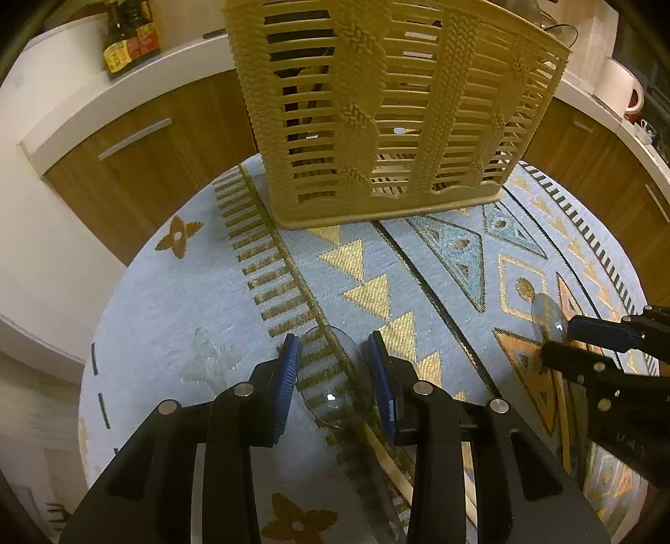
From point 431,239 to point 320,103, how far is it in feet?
0.365

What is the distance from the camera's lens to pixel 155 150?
0.934 feet

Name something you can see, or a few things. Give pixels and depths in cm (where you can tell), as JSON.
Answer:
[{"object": "clear plastic spoon", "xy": [335, 377]}, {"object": "dark sauce bottle", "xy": [126, 42]}, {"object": "pale wooden chopstick", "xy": [385, 460], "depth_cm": 10.4}, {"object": "tan slatted plastic utensil basket", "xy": [390, 105], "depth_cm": 9.8}]

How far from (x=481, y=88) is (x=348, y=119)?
0.072m

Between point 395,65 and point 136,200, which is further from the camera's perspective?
point 136,200

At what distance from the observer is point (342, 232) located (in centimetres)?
16.6

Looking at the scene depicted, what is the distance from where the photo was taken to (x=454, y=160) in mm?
133

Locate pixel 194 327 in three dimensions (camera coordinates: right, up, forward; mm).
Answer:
(-86, -30, 139)

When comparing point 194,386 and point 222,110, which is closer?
point 194,386

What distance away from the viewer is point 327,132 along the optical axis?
0.357ft

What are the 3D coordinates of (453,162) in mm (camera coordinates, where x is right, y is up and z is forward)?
(72, 71, 134)

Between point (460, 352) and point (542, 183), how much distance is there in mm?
221

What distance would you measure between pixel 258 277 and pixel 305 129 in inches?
3.55

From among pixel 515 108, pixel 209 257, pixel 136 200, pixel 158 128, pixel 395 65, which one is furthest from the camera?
pixel 136 200

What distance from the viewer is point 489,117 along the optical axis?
0.342 feet

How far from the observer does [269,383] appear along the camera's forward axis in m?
0.087

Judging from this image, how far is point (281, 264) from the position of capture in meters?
0.156

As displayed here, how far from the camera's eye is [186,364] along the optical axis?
128mm
